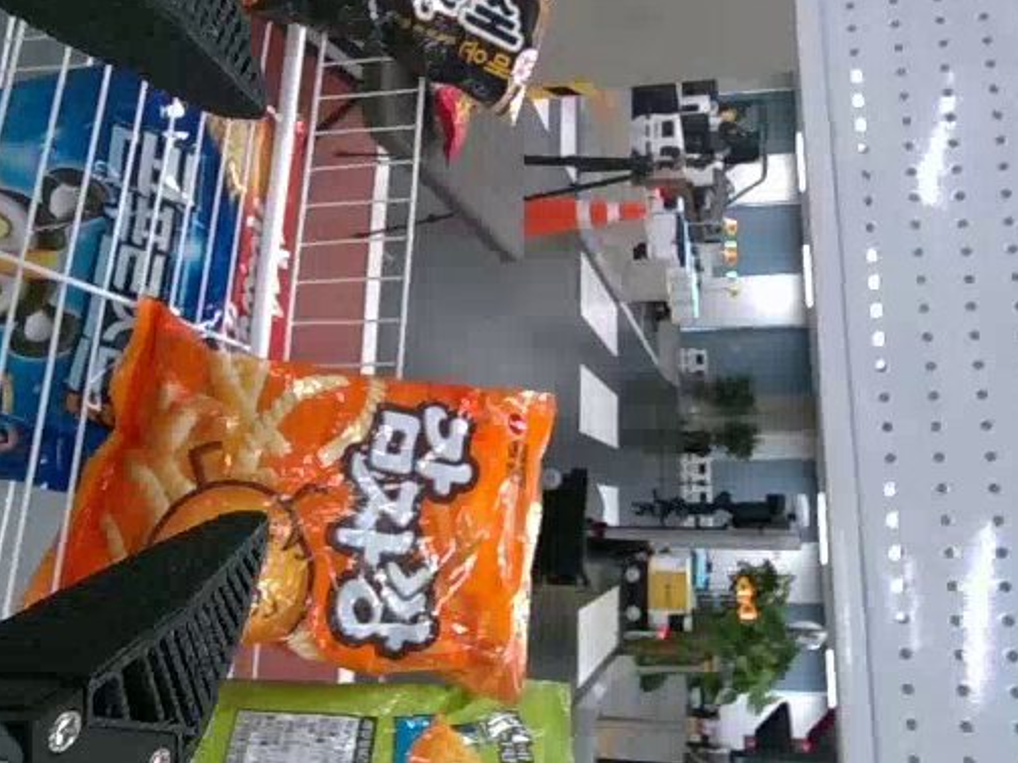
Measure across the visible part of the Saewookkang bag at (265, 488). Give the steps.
True size ≈ 21.3 cm
Edges: (98, 453), (534, 545)
Apparent size = √((534 − 98)² + (545 − 453)²) = 446 px
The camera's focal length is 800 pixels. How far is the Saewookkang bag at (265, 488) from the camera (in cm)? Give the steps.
Depth = focal length × true size ÷ apparent size = 800 × 21.3 ÷ 446 = 38.2 cm
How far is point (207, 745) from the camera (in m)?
0.36
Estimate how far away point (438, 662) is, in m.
0.37
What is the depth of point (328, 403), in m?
0.40
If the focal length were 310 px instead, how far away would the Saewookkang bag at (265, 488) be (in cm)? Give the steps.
Depth = focal length × true size ÷ apparent size = 310 × 21.3 ÷ 446 = 14.8 cm
